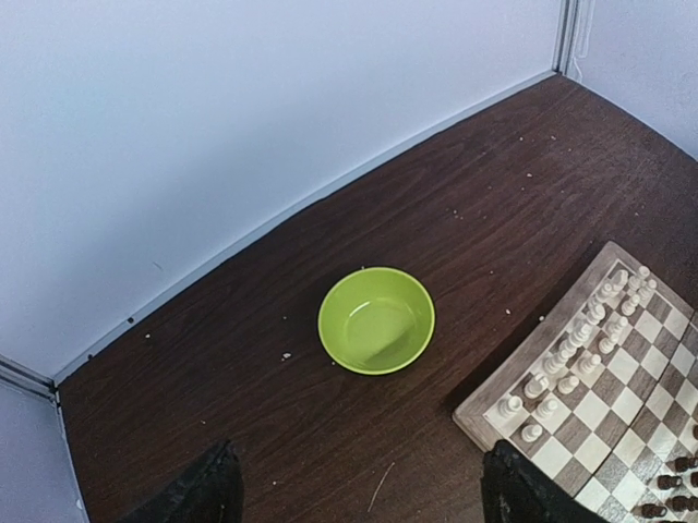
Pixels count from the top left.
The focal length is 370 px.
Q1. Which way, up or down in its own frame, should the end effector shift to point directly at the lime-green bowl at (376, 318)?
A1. down

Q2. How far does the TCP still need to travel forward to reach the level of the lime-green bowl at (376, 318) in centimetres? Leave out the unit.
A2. 27.3

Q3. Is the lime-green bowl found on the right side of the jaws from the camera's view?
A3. Yes.

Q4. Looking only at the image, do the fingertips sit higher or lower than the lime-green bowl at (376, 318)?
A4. Lower.

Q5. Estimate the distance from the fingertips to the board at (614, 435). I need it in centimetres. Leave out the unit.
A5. 31.6

